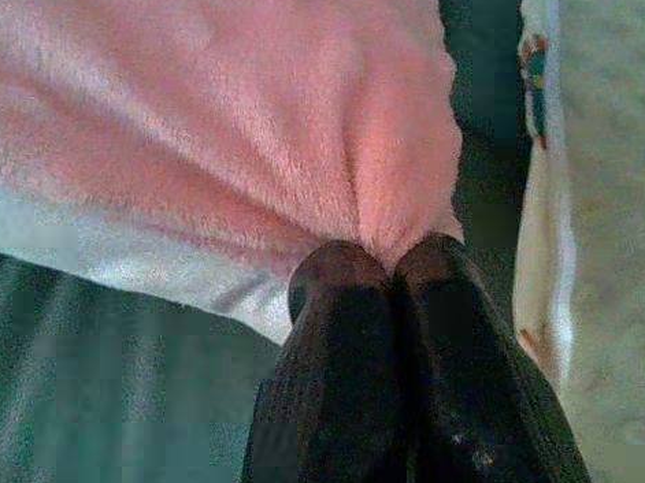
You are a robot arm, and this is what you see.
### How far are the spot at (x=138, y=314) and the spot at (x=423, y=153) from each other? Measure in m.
Roughly 0.107 m

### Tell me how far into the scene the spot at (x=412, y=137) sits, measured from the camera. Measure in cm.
Roughly 9.7 cm

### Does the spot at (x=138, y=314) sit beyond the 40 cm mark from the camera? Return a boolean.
False

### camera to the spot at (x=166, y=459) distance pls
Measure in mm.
Roughly 167 mm

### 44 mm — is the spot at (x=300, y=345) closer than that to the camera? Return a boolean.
False

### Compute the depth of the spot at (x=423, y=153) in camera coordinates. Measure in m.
Roughly 0.096 m

